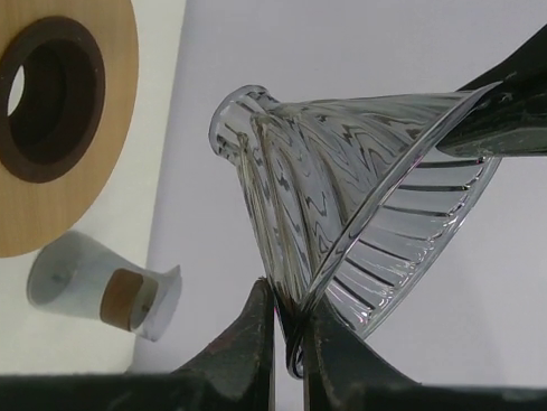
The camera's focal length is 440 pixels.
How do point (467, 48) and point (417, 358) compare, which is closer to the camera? Point (467, 48)
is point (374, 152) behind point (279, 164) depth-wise No
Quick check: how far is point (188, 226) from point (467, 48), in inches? About 18.5 inches
